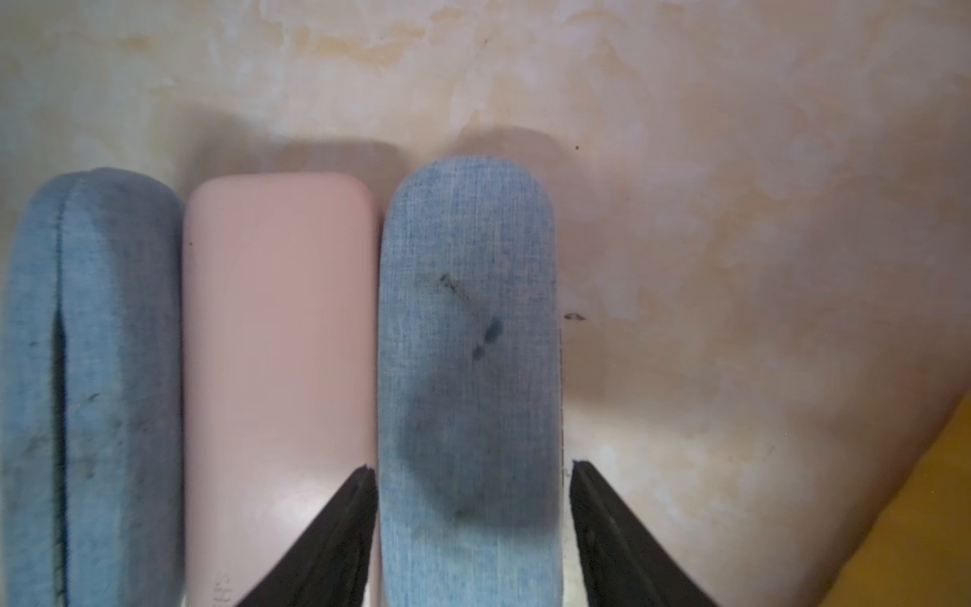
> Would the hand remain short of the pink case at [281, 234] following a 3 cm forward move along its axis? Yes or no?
Yes
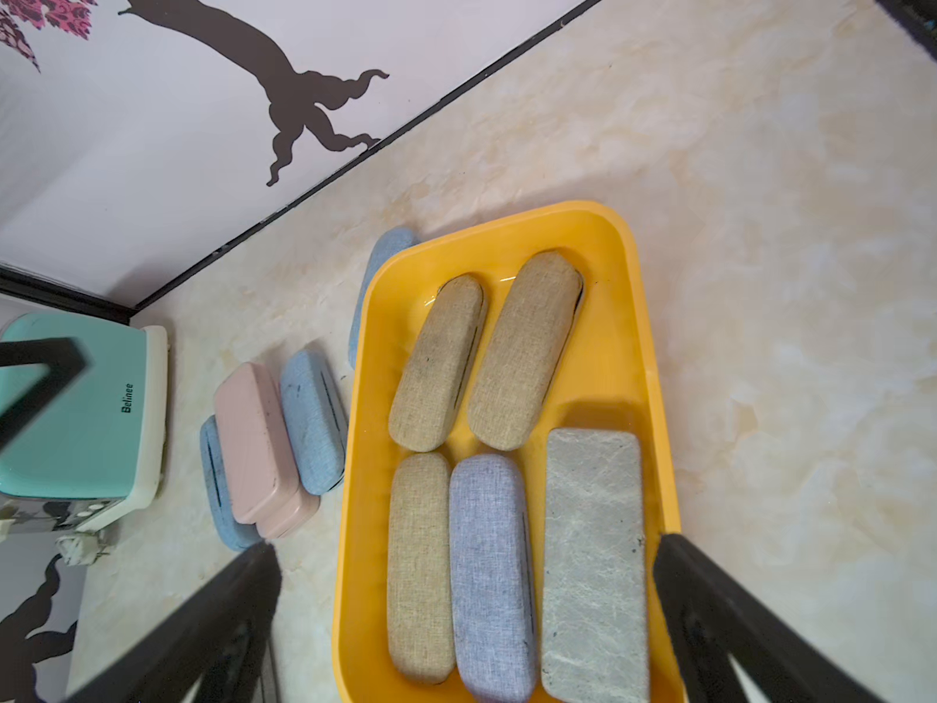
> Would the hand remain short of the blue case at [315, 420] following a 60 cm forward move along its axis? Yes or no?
No
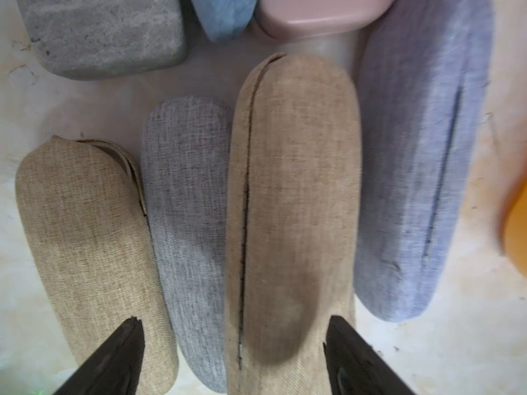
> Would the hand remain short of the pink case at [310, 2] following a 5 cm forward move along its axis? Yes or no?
Yes
